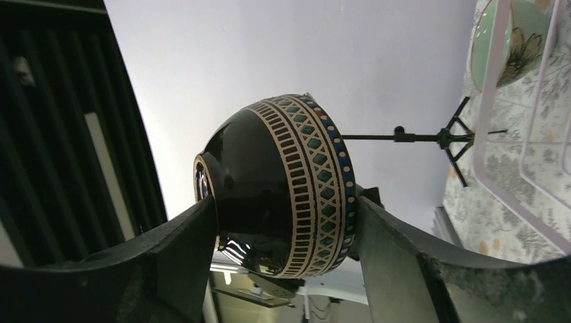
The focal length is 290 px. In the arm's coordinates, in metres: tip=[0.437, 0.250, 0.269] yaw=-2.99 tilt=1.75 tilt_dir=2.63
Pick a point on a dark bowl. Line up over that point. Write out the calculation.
Dark bowl: at (274, 168)
Going straight down, the gripper lands: right of the image
Offset right in the image ~ -0.017 m
Offset up in the image ~ -0.021 m
Image right, in the arm's axes = (cos(yaw), sin(yaw)) = (cos(-2.99), sin(-2.99)) = (-0.989, -0.151)
Image up, in the arm's axes = (-sin(yaw), cos(yaw)) = (0.151, -0.989)
Move = offset right * image right + offset up * image up = -0.017 * (-0.989, -0.151) + (-0.021) * (0.151, -0.989) = (0.014, 0.023) m
Goal = tip + move = (0.437, 0.250) + (0.014, 0.023) = (0.451, 0.273) m
Distance to move = sqrt(0.014**2 + 0.023**2) = 0.027 m
Lined up before moving (within 0.02 m)? 0.027 >= 0.02, so no
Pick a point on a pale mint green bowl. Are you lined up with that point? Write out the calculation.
Pale mint green bowl: at (528, 20)
Going straight down, the gripper lands: right of the image
Offset right in the image ~ 0.268 m (as if seen from straight overhead; perspective puts the point's pixel left of the landing spot)
Offset up in the image ~ -0.135 m
Image right, in the arm's axes = (cos(yaw), sin(yaw)) = (cos(-2.99), sin(-2.99)) = (-0.989, -0.151)
Image up, in the arm's axes = (-sin(yaw), cos(yaw)) = (0.151, -0.989)
Move = offset right * image right + offset up * image up = 0.268 * (-0.989, -0.151) + (-0.135) * (0.151, -0.989) = (-0.285, 0.093) m
Goal = tip + move = (0.437, 0.250) + (-0.285, 0.093) = (0.152, 0.343) m
Distance to move = sqrt((-0.285)**2 + 0.093**2) = 0.300 m
Lined up (within 0.02 m)? 0.300 >= 0.02, so no
